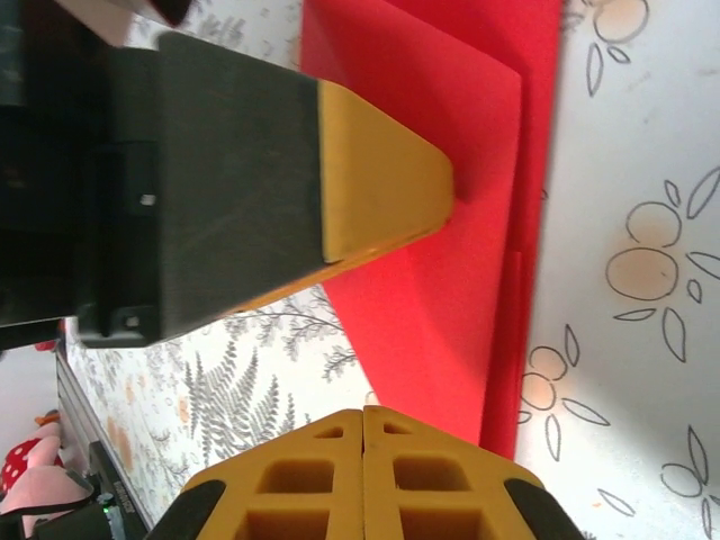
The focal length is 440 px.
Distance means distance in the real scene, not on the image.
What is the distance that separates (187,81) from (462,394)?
100 mm

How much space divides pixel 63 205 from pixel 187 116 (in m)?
0.030

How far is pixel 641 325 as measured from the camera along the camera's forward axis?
90 millimetres

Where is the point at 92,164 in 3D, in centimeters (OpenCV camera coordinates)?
(-5.5, -2.1, 9.0)

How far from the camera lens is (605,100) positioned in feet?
0.299

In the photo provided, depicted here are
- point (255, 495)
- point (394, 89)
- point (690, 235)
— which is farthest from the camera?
point (394, 89)

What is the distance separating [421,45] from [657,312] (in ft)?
0.291

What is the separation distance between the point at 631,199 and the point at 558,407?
0.050 meters

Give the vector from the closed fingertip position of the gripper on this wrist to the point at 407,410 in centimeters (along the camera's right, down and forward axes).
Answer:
(1.4, 1.0, 4.4)

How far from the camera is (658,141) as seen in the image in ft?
0.279

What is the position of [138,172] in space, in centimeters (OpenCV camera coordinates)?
(-4.5, -2.0, 8.9)

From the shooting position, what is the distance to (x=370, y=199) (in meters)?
0.089

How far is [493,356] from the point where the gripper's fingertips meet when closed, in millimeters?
41

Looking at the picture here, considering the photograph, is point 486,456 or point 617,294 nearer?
point 486,456

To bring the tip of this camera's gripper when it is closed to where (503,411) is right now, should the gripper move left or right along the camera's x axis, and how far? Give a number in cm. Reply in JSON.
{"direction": "right", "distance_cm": 3.6}

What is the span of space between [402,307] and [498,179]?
0.048 meters

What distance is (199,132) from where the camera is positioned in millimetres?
84

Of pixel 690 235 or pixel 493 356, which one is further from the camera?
pixel 493 356

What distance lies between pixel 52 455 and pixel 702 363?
673mm

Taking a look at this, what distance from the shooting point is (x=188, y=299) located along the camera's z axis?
0.085m

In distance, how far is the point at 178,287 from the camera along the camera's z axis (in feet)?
0.280

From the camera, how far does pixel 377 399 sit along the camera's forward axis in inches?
5.87

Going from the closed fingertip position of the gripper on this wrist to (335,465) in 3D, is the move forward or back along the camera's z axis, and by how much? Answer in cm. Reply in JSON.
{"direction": "back", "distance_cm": 2.4}

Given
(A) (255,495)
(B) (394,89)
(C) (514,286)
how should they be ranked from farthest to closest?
(B) (394,89) → (C) (514,286) → (A) (255,495)

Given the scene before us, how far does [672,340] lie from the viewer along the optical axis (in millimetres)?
86

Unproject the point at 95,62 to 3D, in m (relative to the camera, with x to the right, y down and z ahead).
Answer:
(-0.055, -0.043, 0.091)

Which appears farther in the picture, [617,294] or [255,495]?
[617,294]
